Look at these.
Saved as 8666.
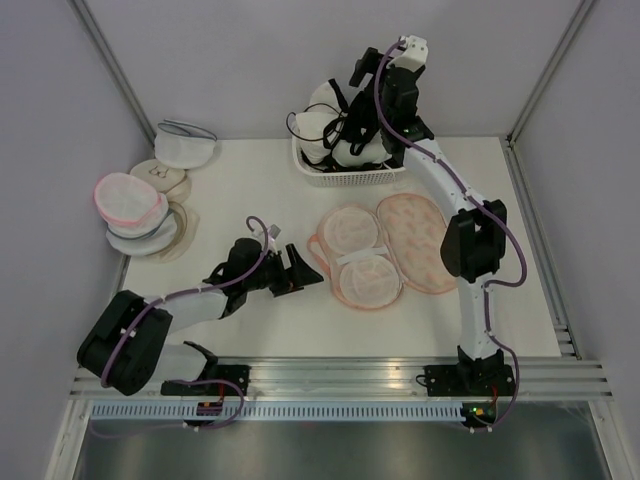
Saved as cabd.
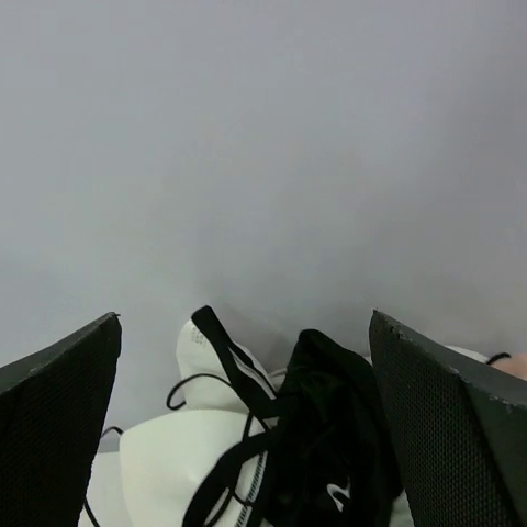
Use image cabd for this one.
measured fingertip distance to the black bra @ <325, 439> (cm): 20
